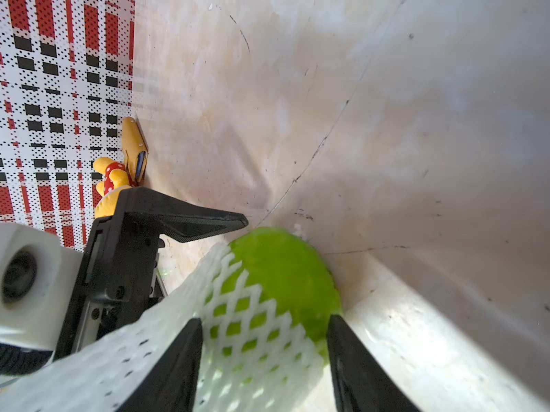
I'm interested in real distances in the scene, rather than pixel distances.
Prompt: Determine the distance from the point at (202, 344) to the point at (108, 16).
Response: 61.9 cm

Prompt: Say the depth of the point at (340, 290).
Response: 14.0 cm

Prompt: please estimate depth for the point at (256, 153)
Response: 18.4 cm

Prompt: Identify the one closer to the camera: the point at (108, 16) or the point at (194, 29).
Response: the point at (194, 29)

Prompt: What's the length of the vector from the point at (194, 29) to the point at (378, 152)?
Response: 24.4 cm

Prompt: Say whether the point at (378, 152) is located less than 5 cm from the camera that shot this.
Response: no

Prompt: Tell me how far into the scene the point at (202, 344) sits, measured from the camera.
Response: 8.9 cm

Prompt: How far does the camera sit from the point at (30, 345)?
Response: 10.8 cm

